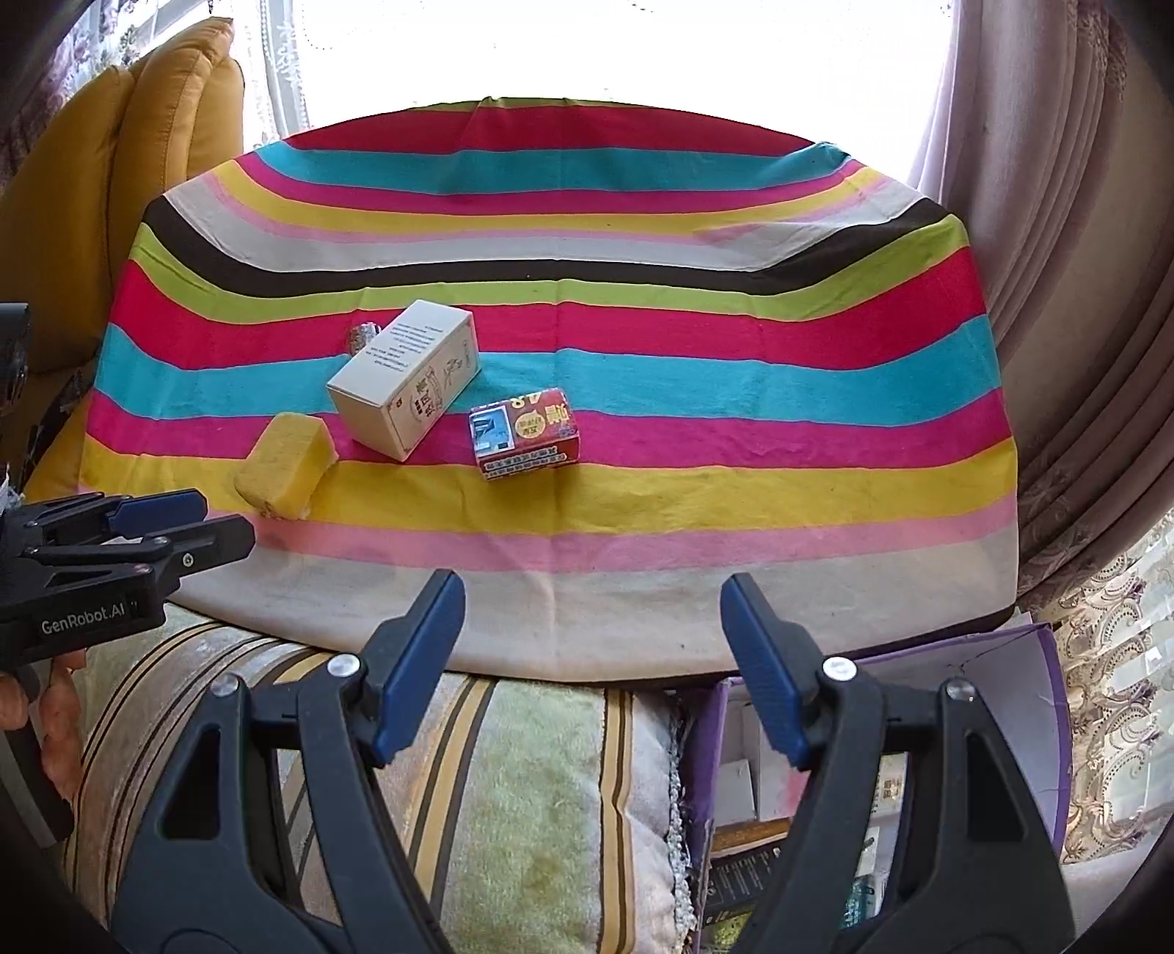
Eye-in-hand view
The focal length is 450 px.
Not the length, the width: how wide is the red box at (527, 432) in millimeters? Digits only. 58
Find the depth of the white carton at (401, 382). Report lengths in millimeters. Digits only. 238
